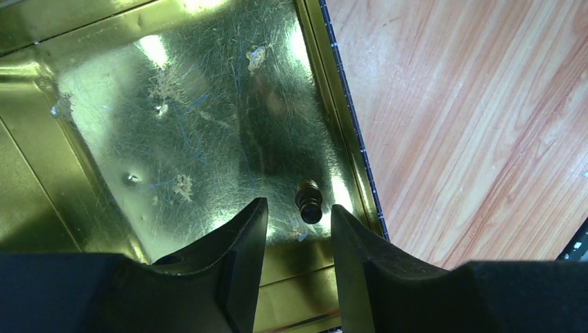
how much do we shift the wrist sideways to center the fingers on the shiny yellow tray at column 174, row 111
Left 66 mm
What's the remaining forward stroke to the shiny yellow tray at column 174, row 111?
Around 42 mm
